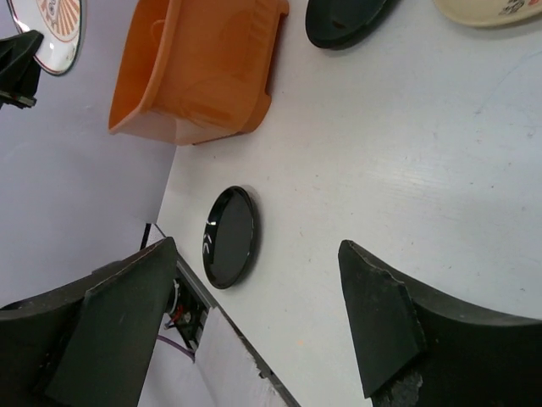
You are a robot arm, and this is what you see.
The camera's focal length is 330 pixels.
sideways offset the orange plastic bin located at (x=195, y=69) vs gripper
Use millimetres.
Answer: Left by 88 millimetres.
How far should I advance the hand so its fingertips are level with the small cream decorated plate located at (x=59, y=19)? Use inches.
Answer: 12.9 inches.
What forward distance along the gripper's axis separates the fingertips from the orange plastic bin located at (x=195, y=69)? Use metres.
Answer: 0.302 metres.
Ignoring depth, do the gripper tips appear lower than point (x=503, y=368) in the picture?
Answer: No.
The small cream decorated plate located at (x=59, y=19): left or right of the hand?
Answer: Left.
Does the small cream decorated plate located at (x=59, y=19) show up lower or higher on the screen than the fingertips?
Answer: Higher.
